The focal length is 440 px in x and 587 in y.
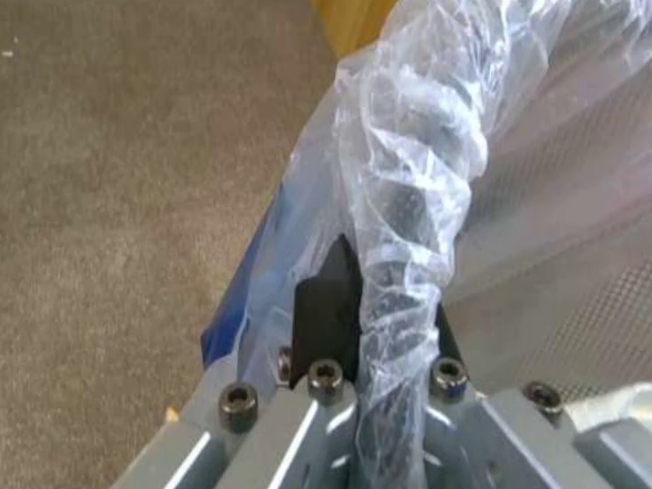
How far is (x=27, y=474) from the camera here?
1.209 feet

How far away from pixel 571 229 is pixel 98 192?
502 mm

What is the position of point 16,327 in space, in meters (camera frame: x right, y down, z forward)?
(-0.308, 0.062, 0.421)

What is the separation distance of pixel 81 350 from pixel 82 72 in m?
0.317

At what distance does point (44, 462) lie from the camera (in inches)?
14.83

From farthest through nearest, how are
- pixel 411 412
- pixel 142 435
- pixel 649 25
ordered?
pixel 142 435 > pixel 649 25 > pixel 411 412

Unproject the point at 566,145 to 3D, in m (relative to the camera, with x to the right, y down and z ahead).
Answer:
(0.096, -0.029, 0.176)

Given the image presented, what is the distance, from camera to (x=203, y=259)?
523mm

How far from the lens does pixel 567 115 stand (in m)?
0.166

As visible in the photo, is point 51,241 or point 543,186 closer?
point 543,186

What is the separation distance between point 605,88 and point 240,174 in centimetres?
49.4

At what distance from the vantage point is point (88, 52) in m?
0.617

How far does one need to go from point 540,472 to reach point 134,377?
435 mm

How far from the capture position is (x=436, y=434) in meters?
0.102

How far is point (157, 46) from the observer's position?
663 mm

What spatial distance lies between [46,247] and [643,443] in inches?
20.98

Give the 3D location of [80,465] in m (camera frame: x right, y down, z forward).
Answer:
(-0.225, 0.152, 0.385)

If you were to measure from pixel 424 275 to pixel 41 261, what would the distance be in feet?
1.567

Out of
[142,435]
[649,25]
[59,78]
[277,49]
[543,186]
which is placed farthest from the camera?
[277,49]

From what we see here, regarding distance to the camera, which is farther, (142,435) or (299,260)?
(142,435)

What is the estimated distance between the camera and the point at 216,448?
0.088 m

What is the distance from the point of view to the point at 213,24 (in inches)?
28.73

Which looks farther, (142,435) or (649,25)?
(142,435)
